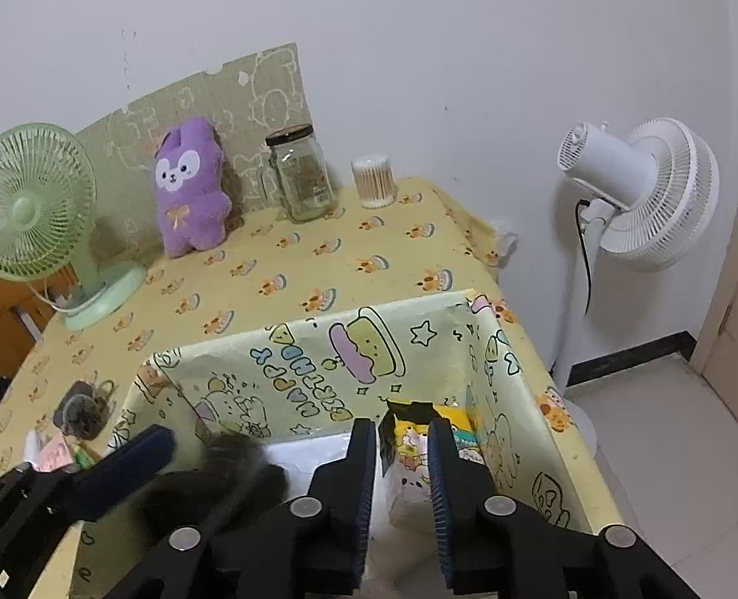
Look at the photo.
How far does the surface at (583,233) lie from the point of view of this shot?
59.4 centimetres

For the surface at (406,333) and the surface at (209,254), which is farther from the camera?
the surface at (209,254)

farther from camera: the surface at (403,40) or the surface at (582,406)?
the surface at (582,406)

